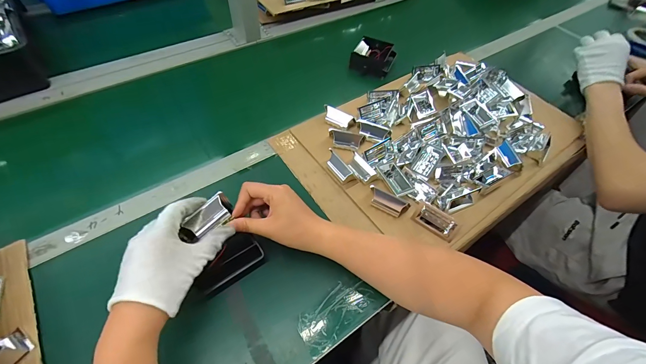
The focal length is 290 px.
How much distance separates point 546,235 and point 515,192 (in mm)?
314

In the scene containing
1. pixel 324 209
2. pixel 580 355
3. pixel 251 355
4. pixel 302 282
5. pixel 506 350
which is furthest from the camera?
pixel 324 209

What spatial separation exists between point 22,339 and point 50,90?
1.578 feet

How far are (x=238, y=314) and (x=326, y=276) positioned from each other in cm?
11.9

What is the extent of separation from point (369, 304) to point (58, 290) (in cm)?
39.5

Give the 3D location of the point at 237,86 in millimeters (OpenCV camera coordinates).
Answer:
(-283, -317, 975)

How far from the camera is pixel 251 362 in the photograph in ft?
1.102

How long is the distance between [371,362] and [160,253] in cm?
64.3

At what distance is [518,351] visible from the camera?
275 millimetres

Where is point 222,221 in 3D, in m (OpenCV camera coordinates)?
(-0.123, 0.048, 0.358)

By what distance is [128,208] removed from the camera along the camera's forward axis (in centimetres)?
44.3

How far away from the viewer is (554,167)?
0.529m

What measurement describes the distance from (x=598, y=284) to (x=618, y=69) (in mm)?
438

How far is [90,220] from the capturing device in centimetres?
42.8

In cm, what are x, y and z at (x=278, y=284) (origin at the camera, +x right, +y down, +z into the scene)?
(-5.9, 13.4, 38.3)

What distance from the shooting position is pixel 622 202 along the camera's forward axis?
48.4cm

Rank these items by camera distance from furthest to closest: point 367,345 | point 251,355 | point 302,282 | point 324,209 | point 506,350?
1. point 367,345
2. point 324,209
3. point 302,282
4. point 251,355
5. point 506,350

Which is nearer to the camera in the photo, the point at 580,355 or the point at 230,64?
the point at 580,355

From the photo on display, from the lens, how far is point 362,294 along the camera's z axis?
0.384 m

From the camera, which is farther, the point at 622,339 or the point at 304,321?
the point at 304,321

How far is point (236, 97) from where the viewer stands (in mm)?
992

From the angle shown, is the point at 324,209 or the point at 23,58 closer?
the point at 324,209

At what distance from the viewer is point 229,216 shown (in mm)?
363
